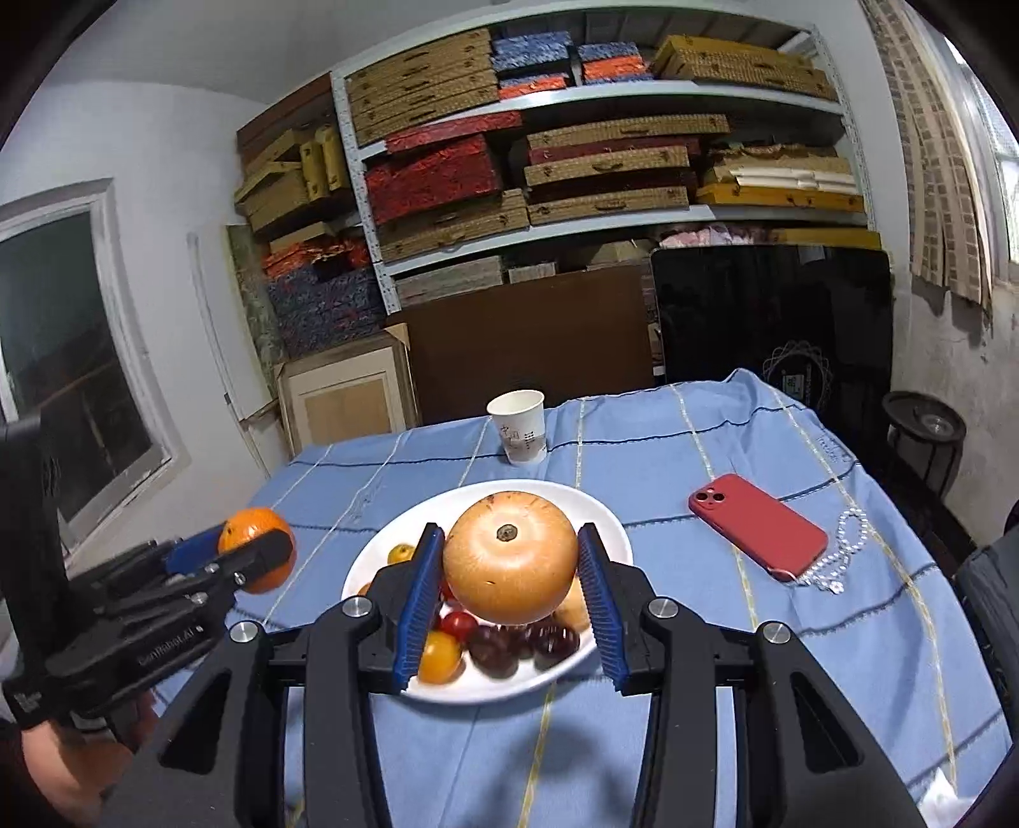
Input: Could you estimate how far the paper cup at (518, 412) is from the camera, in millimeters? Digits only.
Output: 470
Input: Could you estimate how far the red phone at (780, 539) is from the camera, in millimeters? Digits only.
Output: 285
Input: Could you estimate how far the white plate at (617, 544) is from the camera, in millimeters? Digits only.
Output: 311
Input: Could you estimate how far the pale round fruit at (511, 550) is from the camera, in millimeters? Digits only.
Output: 104
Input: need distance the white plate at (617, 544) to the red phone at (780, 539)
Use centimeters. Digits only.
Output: 15.6
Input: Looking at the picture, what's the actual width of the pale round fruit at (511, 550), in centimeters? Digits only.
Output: 3.8
